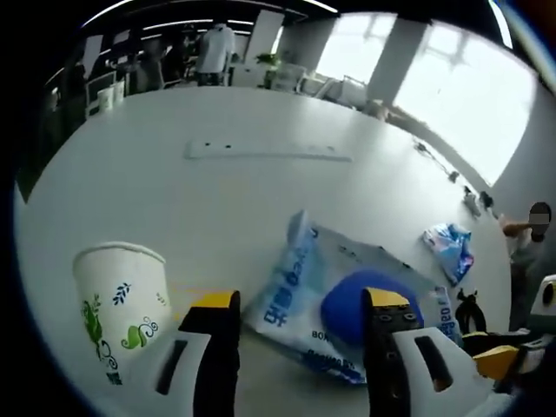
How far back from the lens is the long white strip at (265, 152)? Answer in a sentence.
Measured from the camera, the long white strip at (265, 152) is 268 mm away.
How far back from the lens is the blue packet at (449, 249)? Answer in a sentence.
Measured from the camera, the blue packet at (449, 249) is 194 mm away.
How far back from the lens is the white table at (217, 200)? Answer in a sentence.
Measured from the camera, the white table at (217, 200) is 179 mm away.
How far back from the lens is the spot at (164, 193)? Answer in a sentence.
Measured from the camera, the spot at (164, 193) is 162 mm away.
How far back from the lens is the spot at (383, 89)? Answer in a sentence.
Measured from the camera, the spot at (383, 89) is 2079 mm away.
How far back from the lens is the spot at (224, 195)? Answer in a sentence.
Measured from the camera, the spot at (224, 195) is 187 mm away.
